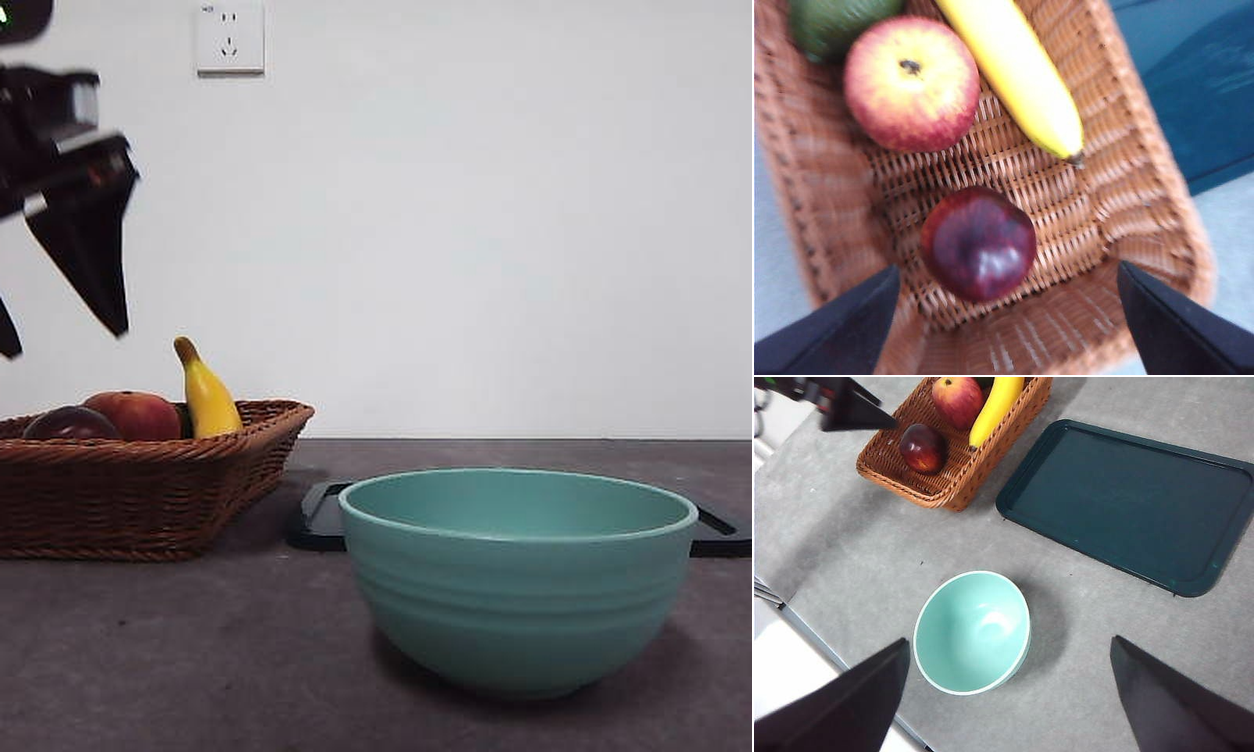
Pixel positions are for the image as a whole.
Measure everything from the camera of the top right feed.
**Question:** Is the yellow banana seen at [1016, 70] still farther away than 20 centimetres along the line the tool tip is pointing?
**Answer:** nope

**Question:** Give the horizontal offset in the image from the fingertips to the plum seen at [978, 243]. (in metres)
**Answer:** 0.016 metres to the left to line up with the plum seen at [978, 243].

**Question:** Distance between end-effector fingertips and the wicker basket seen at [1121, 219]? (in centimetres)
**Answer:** My estimate: 12.6 centimetres.

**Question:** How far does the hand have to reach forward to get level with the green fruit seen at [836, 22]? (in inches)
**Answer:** The green fruit seen at [836, 22]: 4.2 inches.

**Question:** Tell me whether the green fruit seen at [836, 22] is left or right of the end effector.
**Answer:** For the green fruit seen at [836, 22], it's left.

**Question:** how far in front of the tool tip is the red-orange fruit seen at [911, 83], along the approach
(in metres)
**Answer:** Still 0.073 metres.

